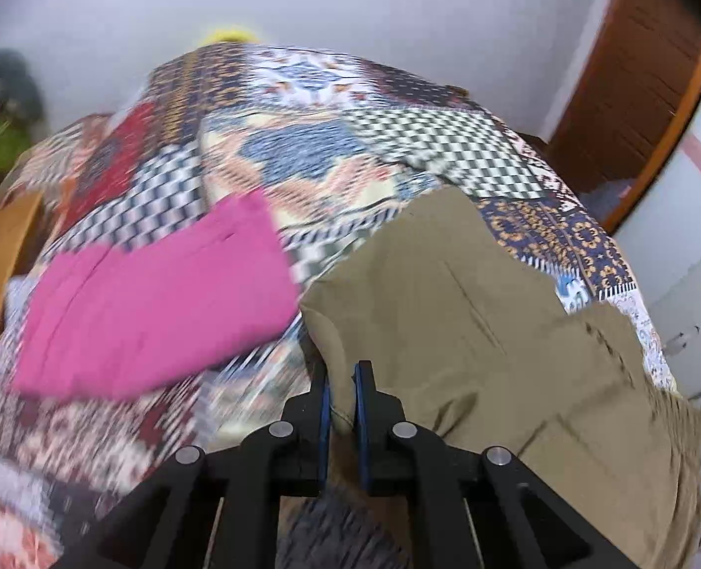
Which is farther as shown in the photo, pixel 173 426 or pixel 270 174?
pixel 270 174

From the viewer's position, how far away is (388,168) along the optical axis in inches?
9.95

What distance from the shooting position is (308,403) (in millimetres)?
86

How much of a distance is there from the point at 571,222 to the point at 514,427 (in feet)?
1.076

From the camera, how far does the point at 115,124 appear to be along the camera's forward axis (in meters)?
0.336

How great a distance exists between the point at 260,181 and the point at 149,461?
24.4 centimetres

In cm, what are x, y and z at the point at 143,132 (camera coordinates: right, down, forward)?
(-27.4, -20.7, 29.9)

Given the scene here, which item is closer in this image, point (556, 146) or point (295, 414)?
point (295, 414)

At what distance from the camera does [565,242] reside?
0.960ft

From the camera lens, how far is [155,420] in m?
0.136

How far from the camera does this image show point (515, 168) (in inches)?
14.34

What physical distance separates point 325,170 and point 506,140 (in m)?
0.327

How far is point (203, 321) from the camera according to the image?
17.0 centimetres

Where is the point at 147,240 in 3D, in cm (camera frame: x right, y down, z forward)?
(-20.6, -4.6, 25.8)

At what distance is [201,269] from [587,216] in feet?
1.483

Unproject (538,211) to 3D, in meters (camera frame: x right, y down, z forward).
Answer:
(0.238, -0.094, 0.326)

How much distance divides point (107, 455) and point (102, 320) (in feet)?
0.331

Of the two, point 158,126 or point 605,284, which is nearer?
point 605,284

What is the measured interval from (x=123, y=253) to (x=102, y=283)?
5.7 centimetres

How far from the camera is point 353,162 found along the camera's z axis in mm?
258

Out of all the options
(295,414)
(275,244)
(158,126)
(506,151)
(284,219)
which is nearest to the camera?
(295,414)

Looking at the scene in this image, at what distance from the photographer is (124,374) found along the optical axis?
151mm

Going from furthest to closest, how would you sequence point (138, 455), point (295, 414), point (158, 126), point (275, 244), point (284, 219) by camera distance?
point (158, 126)
point (284, 219)
point (275, 244)
point (138, 455)
point (295, 414)
